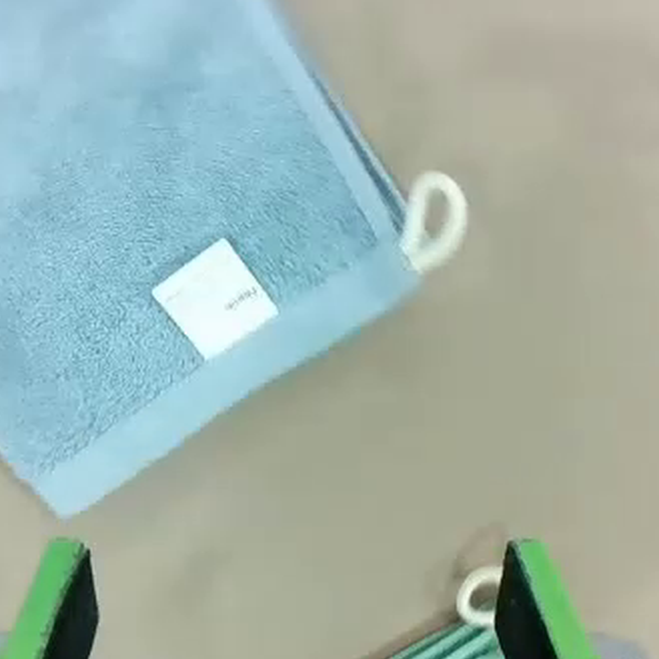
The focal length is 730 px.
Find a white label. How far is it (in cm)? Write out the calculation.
Location: (213, 299)
Endpoints: (188, 265), (242, 337)
Size in pixels = sqrt((242 - 188)^2 + (337 - 265)^2) = 90 px
Real size: about 3.2 cm
Depth = focal length * real size / size in pixels = 730 * 3.2 / 90 = 26.0 cm
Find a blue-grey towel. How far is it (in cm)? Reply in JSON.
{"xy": [37, 85], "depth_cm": 22.3}
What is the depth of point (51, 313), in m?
0.25
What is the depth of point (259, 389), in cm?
26.8
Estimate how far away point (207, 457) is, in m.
0.27
